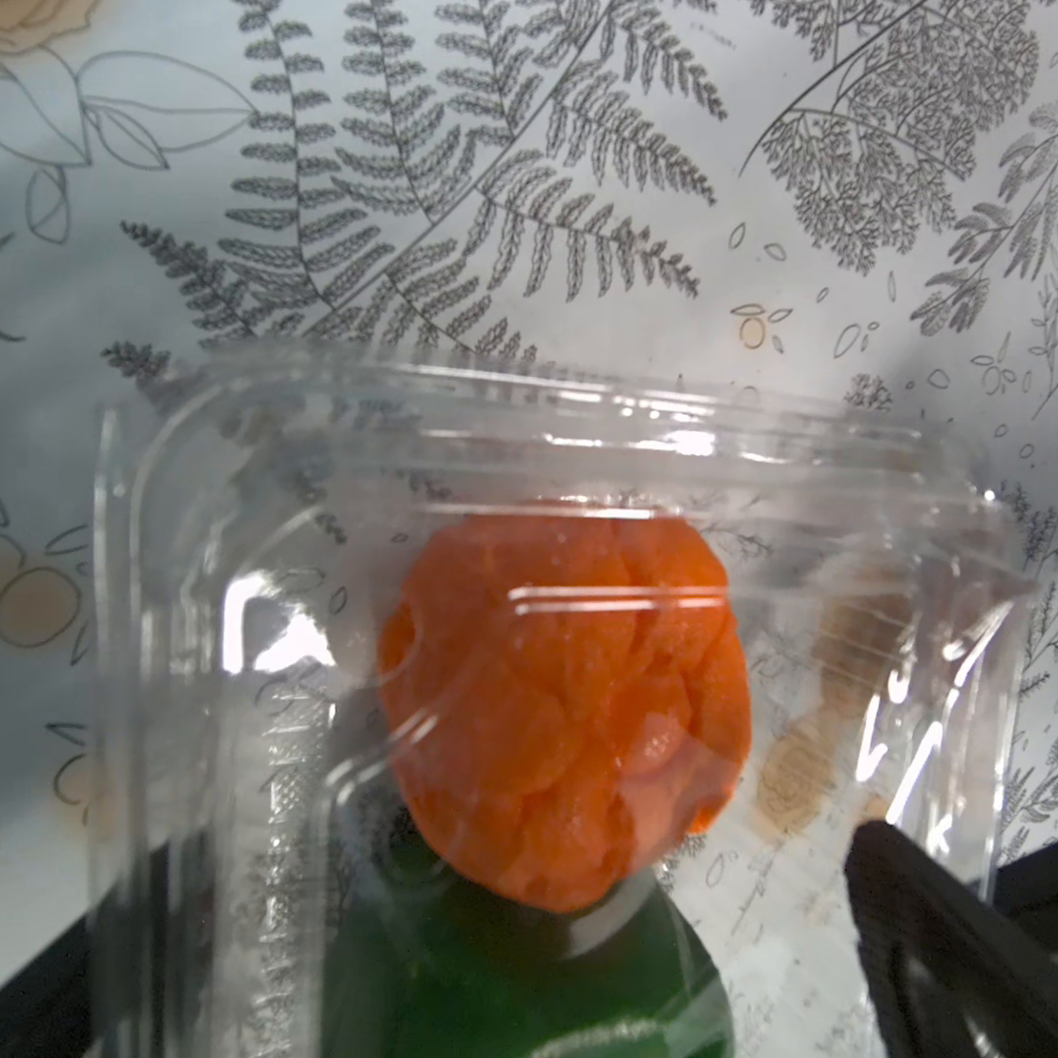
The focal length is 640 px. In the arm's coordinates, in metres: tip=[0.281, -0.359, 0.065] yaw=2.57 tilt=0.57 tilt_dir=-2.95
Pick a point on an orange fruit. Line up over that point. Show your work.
Orange fruit: at (563, 695)
Going straight down, the gripper lands at: (518, 841)
Error right in the image ≈ 0.009 m
Error up in the image ≈ 0.020 m
Image right, in the arm's axes = (cos(yaw), sin(yaw)) = (cos(2.57), sin(2.57)) = (-0.841, 0.541)
Image up, in the arm's axes = (-sin(yaw), cos(yaw)) = (-0.541, -0.841)
Move = error right · image right + error up · image up = 0.009 · (-0.841, 0.541) + 0.020 · (-0.541, -0.841) = (-0.018, -0.012) m
New position = tip + move = (0.281, -0.359) + (-0.018, -0.012) = (0.263, -0.371) m
Distance to move = √((-0.018)² + (-0.012)²) = 0.022 m
Lined up already (within 0.02 m)? 0.022 ≥ 0.02, so no
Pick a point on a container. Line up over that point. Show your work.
Container: at (290, 934)
Going straight down, the gripper lands at: (518, 841)
Error right in the image ≈ -0.030 m
Error up in the image ≈ -0.030 m
Image right, in the arm's axes = (cos(yaw), sin(yaw)) = (cos(2.57), sin(2.57)) = (-0.841, 0.541)
Image up, in the arm's axes = (-sin(yaw), cos(yaw)) = (-0.541, -0.841)
Move = error right · image right + error up · image up = -0.030 · (-0.841, 0.541) + (-0.030) · (-0.541, -0.841) = (0.041, 0.009) m
New position = tip + move = (0.281, -0.359) + (0.041, 0.009) = (0.322, -0.350) m
Distance to move = √(0.041² + 0.009²) = 0.042 m
Lined up already (within 0.02 m)? 0.042 ≥ 0.02, so no
